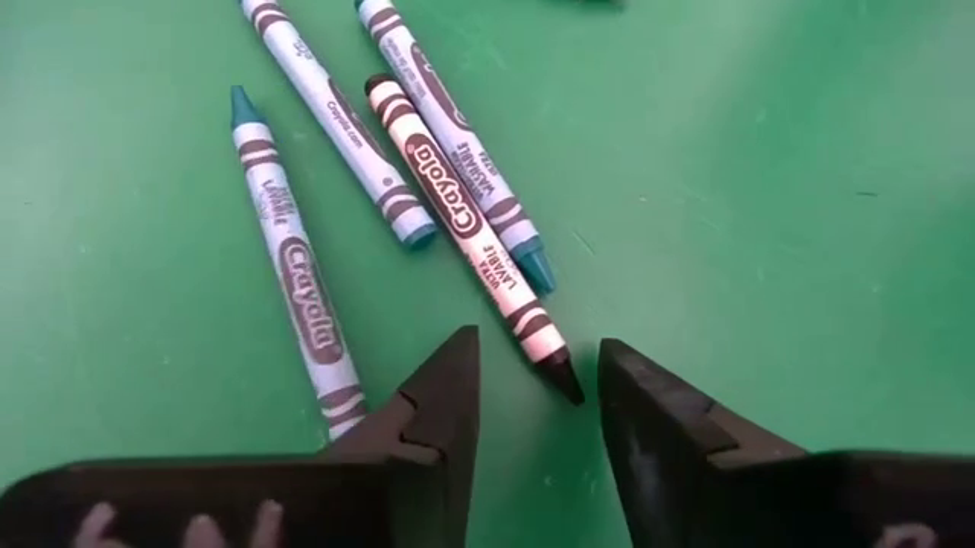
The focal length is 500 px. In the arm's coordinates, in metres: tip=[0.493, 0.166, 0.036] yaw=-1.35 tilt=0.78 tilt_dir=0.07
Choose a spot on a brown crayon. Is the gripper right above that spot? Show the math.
Brown crayon: pixel (463, 229)
Going straight down, the gripper lands at: (540, 360)
Offset right in the image ≈ -0.018 m
Offset up in the image ≈ 0.029 m
Image right, in the arm's axes = (cos(yaw), sin(yaw)) = (cos(-1.35), sin(-1.35)) = (0.219, -0.976)
Image up, in the arm's axes = (-sin(yaw), cos(yaw)) = (0.976, 0.219)
Move = offset right × image right + offset up × image up = -0.018 × (0.219, -0.976) + 0.029 × (0.976, 0.219) = (0.024, 0.024) m
Goal = tip + move = (0.493, 0.166) + (0.024, 0.024) = (0.517, 0.190) m
Length of the move = √(0.024² + 0.024²) = 0.034 m
Lined up (within 0.02 m)? 0.034 ≥ 0.02, so no
